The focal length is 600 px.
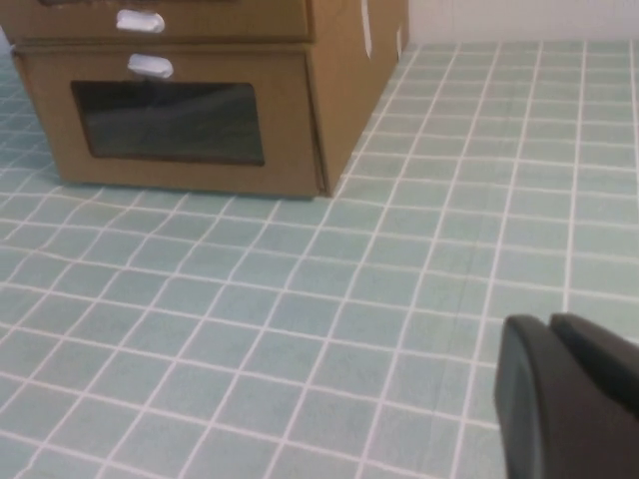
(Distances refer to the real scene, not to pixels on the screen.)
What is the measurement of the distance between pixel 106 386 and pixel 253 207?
20.9 cm

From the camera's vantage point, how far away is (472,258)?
448 mm

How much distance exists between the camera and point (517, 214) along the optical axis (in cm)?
48.4

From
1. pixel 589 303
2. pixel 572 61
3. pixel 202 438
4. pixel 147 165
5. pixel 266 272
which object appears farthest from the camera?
pixel 572 61

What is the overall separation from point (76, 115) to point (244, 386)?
0.323 meters

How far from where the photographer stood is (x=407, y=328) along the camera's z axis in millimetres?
402

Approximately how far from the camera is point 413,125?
2.026 ft

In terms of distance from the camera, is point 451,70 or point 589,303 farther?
point 451,70

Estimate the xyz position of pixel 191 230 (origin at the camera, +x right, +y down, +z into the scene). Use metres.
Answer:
(-0.104, -0.020, 0.526)

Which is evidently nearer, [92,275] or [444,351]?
[444,351]

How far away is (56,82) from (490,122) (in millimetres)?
411

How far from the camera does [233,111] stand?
0.504 meters

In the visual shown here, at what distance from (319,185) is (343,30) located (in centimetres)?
13.1

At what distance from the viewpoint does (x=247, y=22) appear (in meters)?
0.447

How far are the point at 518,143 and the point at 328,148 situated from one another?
0.186m

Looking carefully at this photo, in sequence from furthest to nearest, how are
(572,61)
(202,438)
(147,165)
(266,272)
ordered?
1. (572,61)
2. (147,165)
3. (266,272)
4. (202,438)

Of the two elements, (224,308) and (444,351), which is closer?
(444,351)

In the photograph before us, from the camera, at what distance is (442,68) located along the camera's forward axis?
0.714 meters

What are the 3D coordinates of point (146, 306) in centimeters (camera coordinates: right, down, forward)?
(-12.4, 4.1, 45.5)

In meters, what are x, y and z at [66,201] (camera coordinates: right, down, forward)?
(-0.239, -0.051, 0.593)

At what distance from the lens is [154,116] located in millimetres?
534

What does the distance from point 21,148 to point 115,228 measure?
24.6 cm

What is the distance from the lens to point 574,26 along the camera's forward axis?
0.714 metres
